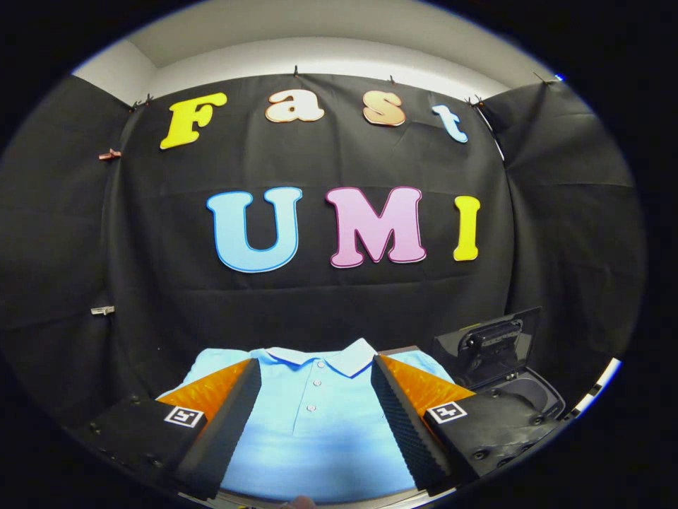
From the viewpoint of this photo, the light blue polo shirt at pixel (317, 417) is 7.3 in away.
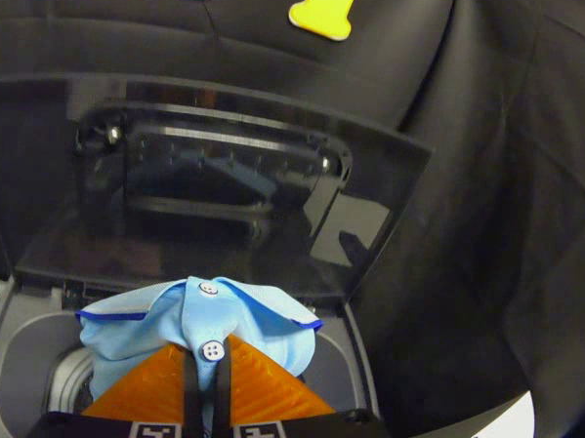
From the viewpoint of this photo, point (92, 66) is 17.8 in away.
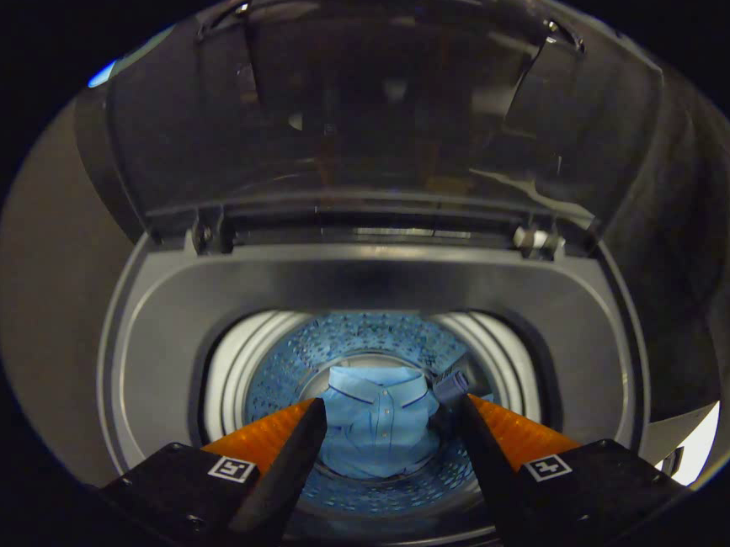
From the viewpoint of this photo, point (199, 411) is 6.7 in away.
